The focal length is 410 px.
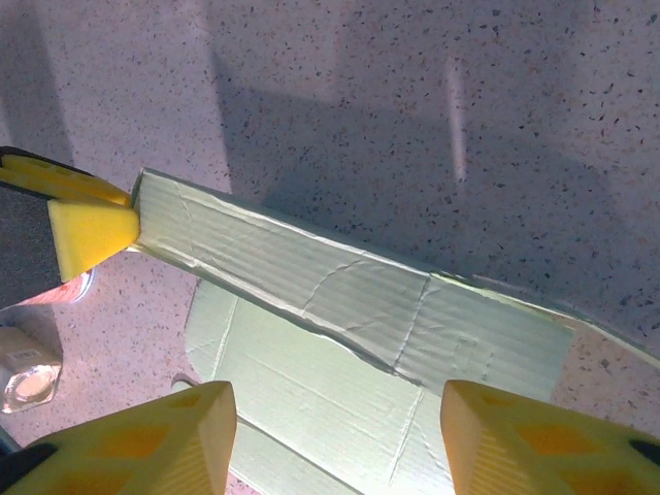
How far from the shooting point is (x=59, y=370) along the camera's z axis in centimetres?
36.4

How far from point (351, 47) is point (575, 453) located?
25.4 centimetres

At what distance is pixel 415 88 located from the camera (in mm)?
238

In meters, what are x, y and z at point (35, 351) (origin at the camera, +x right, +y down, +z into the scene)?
(-0.269, 0.090, 0.362)

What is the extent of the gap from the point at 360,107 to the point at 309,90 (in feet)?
0.132

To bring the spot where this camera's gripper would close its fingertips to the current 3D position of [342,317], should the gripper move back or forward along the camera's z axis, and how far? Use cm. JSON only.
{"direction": "forward", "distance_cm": 4.7}

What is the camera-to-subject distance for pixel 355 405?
0.245 m

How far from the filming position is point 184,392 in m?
0.084

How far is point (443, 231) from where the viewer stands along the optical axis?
22.8cm

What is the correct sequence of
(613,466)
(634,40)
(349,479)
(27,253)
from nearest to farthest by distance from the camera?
(613,466) → (27,253) → (634,40) → (349,479)

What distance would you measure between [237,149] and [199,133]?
0.040 m

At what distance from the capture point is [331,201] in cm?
25.8

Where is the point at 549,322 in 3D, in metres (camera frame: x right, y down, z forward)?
(0.065, 0.021, 0.119)

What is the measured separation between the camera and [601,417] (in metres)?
0.193

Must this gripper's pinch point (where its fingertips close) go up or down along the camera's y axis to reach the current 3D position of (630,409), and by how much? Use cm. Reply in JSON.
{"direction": "down", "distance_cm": 4.0}

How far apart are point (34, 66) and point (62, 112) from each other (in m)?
0.073

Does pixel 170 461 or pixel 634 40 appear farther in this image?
pixel 634 40

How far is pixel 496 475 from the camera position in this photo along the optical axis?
64mm

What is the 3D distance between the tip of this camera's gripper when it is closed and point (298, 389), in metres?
0.180

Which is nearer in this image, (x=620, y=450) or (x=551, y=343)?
(x=620, y=450)

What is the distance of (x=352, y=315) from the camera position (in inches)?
5.46

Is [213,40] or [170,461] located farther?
[213,40]

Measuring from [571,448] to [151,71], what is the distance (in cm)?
37.5

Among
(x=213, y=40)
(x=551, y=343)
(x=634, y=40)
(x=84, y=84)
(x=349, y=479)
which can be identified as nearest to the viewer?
(x=551, y=343)

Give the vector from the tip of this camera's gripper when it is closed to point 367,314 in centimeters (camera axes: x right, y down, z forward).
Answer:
(1.1, -1.4, 4.3)

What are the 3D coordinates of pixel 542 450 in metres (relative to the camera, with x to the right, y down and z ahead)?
(0.036, 0.034, 0.068)

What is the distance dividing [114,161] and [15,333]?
0.195 meters
